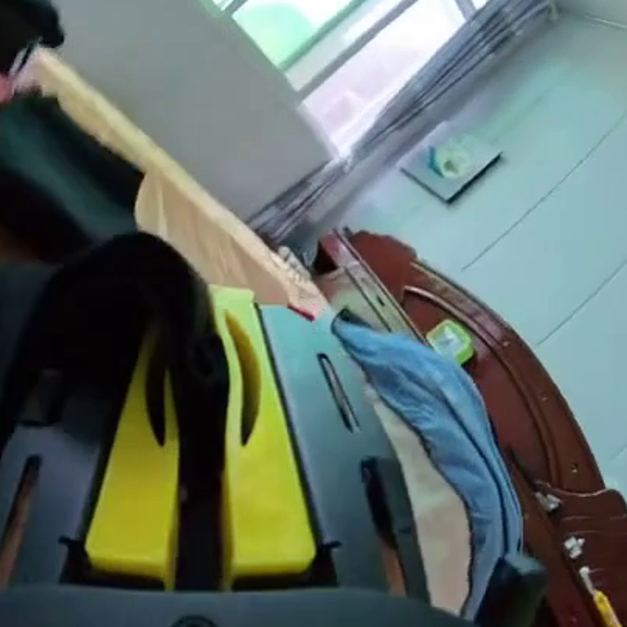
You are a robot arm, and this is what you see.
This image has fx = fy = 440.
> Please report the distance between the lens and the point at 554,264. Answer in a sentence.
The depth is 3.16 metres.
> In three-dimensional space, how far apart are the point at 311,83 and the point at 554,264? Tell me briefly.
2.73 metres or so.
> If you measured straight from the point at 232,137 to the point at 174,86 with a ruler, what would you get? Tell me briefly.
About 0.73 metres, straight-line.
> Tell me the distance from the camera to the point at 311,83. Tell me briefly.
Maybe 3.98 metres.
> Please determine how far apart the point at 353,24 and the point at 382,373 are. Answer in a sentence.
It comes to 3.65 metres.
> depth from camera for the point at 174,86
Answer in a sentence.
The point at 174,86 sits about 3.31 metres away.
> What's the distance to the point at 232,137 from the camera position? Tell me briefly.
Maybe 3.83 metres.
